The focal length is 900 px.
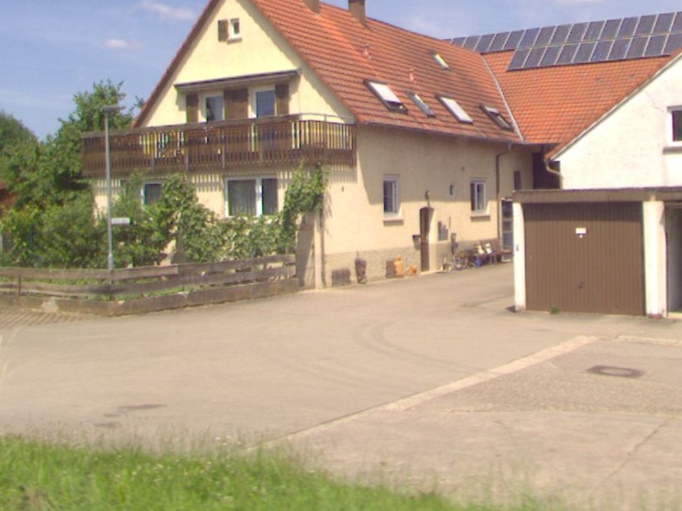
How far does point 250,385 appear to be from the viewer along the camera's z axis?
1120 cm

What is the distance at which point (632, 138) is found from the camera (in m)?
23.5

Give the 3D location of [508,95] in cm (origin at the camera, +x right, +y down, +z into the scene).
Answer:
(750, -690, 3973)

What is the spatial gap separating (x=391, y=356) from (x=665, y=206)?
282 inches

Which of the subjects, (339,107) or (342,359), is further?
(339,107)

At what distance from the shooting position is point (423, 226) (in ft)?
105

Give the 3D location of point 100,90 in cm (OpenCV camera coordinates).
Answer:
(-941, -626, 3562)

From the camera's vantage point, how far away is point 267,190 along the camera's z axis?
2620 centimetres

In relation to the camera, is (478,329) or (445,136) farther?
(445,136)

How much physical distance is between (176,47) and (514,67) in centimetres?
1813

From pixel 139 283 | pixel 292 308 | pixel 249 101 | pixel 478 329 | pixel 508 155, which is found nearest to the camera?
pixel 478 329

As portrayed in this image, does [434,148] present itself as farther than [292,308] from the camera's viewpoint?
Yes

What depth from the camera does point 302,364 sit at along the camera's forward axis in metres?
12.8

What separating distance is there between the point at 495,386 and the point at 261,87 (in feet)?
61.4

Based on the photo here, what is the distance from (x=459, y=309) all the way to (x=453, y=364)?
826 cm

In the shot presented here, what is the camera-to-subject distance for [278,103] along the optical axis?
2786 centimetres

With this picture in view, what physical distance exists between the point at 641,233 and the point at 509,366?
647 cm

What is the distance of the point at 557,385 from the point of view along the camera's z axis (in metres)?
11.3

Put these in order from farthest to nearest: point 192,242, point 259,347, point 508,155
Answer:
1. point 508,155
2. point 192,242
3. point 259,347

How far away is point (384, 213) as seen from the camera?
91.1 ft

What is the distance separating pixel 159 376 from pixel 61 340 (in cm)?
401

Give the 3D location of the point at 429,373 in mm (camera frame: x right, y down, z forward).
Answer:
(1209, 1530, 12208)

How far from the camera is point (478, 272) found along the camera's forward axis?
30.3 m
